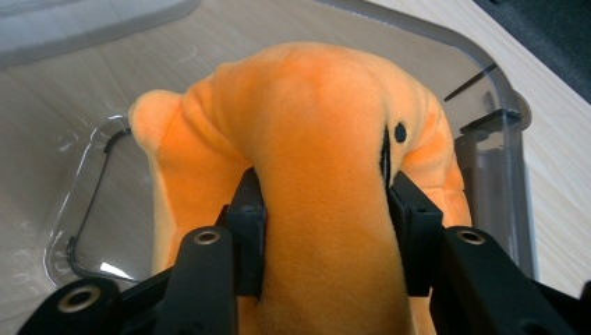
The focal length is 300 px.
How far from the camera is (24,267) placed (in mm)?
184

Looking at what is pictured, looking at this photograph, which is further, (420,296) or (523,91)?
(523,91)

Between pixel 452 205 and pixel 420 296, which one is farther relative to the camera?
pixel 452 205

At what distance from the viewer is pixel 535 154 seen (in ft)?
0.96

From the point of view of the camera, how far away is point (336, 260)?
0.07 meters

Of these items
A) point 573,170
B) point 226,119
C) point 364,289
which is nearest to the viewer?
point 364,289

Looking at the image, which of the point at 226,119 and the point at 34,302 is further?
the point at 34,302

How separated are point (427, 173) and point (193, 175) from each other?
0.08 meters

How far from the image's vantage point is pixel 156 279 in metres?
0.07

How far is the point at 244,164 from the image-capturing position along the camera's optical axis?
0.09 metres

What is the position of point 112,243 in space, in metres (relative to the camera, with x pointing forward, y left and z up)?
(0.197, 0.119, -0.050)

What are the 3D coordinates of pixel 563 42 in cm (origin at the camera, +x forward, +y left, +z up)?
(133.3, -118.9, 55.1)

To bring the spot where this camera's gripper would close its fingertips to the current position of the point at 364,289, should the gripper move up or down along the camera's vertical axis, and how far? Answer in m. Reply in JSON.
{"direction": "down", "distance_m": 0.020}

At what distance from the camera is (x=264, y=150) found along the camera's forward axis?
0.08m

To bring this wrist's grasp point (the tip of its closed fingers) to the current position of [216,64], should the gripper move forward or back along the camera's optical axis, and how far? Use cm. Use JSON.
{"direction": "forward", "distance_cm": 13.6}

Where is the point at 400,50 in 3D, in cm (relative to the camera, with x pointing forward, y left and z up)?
(29.4, -10.3, 11.3)

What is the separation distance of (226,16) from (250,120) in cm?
22.2

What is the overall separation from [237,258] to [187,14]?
25.2cm

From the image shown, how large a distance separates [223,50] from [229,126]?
0.621ft

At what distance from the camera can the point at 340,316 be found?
6.7cm

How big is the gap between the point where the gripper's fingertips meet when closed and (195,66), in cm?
18.2

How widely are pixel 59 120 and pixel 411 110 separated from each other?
9.29 inches

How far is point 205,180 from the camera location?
3.76 inches

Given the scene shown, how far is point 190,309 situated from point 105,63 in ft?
0.80

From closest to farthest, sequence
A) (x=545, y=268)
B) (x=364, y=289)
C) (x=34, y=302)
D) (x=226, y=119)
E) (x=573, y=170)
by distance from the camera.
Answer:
(x=364, y=289)
(x=226, y=119)
(x=34, y=302)
(x=545, y=268)
(x=573, y=170)

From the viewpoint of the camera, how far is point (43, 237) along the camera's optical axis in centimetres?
19.0

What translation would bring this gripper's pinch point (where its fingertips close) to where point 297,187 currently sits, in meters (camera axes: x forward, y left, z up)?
(-0.040, 0.008, 0.002)
